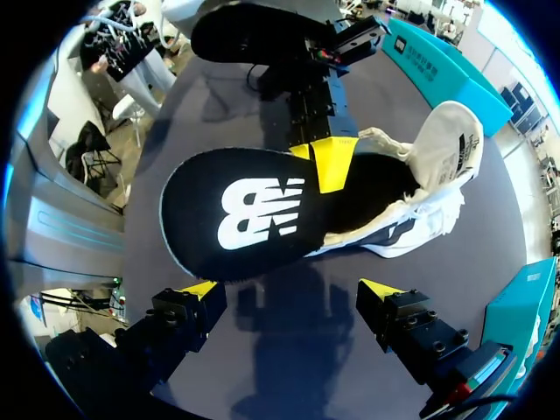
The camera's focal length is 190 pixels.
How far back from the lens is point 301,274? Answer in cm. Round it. 20 cm.
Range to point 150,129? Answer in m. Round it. 0.28 m.
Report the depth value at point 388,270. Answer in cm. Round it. 20 cm.
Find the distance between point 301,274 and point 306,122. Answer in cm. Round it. 16 cm.
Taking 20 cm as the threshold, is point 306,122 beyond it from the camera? Nope.
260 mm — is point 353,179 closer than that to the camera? Yep.
